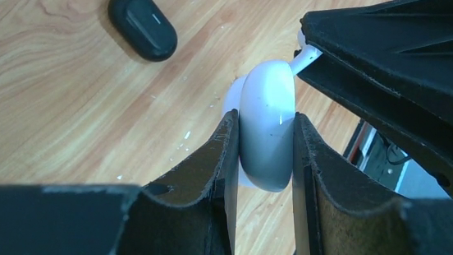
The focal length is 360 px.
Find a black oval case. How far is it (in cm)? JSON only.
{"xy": [140, 22], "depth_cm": 28.9}
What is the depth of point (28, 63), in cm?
25.4
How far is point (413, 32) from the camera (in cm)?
14.9
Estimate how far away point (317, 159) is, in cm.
9.8
